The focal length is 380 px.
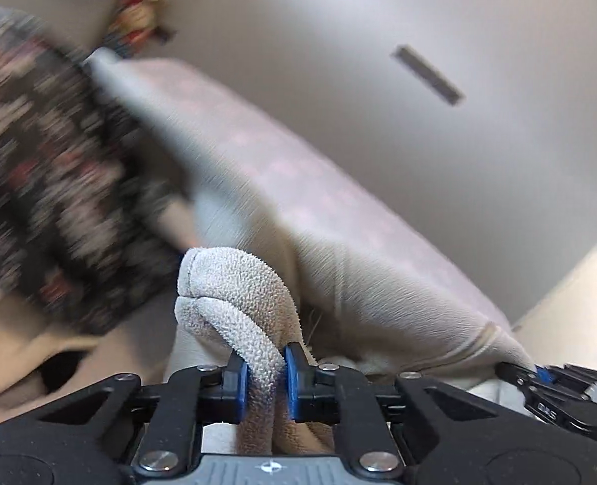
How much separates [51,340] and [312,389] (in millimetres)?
256

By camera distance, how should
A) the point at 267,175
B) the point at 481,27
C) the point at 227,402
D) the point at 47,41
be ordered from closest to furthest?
the point at 227,402 < the point at 47,41 < the point at 267,175 < the point at 481,27

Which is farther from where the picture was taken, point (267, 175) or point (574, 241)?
point (574, 241)

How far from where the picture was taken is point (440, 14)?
1485 millimetres

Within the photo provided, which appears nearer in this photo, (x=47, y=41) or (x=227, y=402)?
(x=227, y=402)

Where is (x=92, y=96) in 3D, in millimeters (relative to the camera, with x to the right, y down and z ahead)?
(-182, -136, 286)

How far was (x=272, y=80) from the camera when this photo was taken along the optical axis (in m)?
1.729

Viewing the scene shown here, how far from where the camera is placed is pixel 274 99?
1.763 meters

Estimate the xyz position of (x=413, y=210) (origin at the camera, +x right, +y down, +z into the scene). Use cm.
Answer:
(58.2, -16.7, 185.5)

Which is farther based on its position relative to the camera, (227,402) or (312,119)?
(312,119)

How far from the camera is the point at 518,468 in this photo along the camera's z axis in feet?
0.172

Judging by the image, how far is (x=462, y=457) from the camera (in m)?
0.059

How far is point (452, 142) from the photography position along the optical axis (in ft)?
5.590

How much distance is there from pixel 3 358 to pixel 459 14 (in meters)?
2.002

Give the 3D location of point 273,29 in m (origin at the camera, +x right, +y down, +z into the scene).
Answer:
(-0.104, -1.040, 1.630)

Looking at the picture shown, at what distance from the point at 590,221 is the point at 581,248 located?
0.549 ft

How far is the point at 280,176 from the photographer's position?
0.730m

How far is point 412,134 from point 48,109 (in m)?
1.719

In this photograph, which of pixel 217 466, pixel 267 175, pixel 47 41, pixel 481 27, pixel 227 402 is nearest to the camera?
pixel 217 466

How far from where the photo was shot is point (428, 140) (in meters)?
1.722

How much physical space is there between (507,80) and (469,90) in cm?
22.3

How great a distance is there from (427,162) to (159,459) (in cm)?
187.8

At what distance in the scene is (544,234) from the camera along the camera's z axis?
5.796ft
